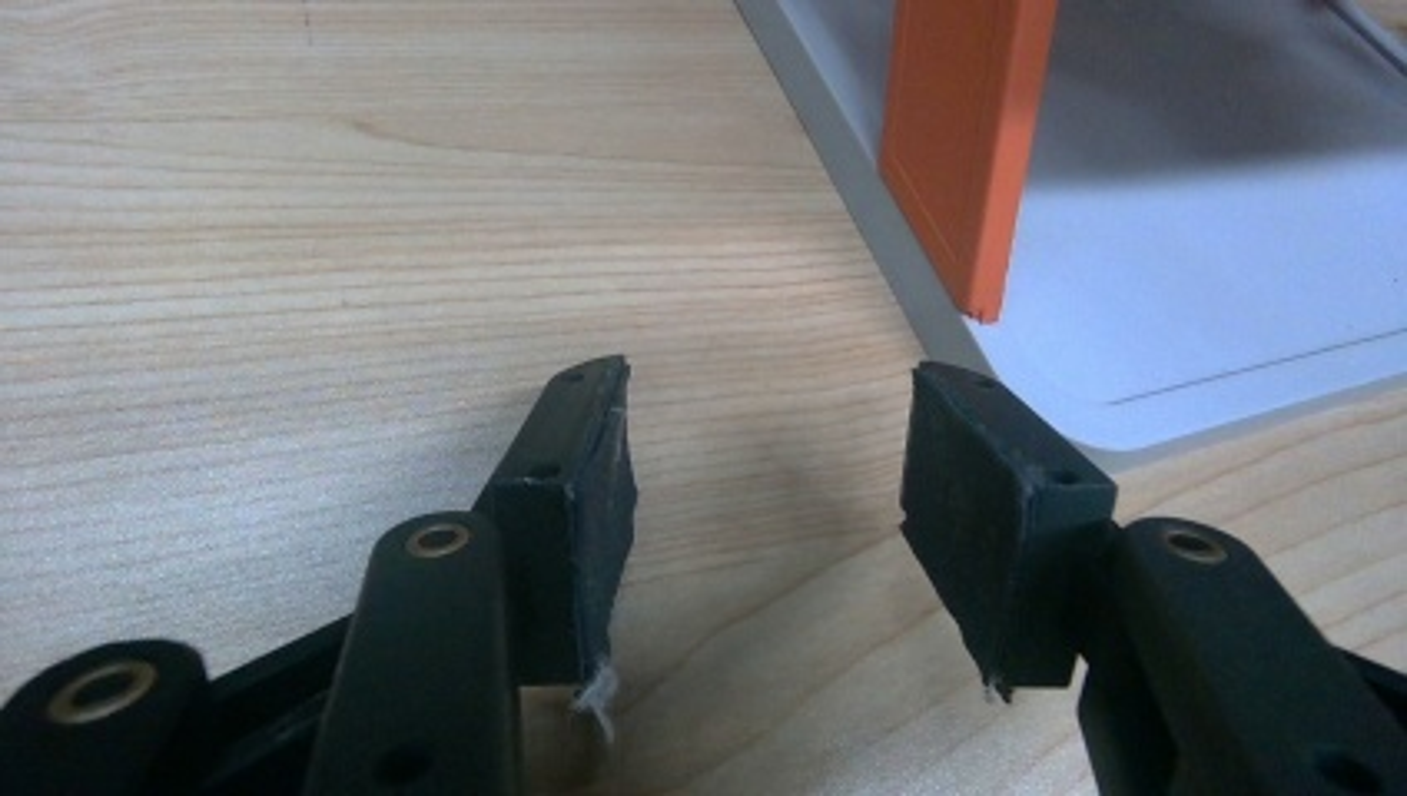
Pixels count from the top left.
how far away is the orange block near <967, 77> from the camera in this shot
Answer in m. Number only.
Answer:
0.118
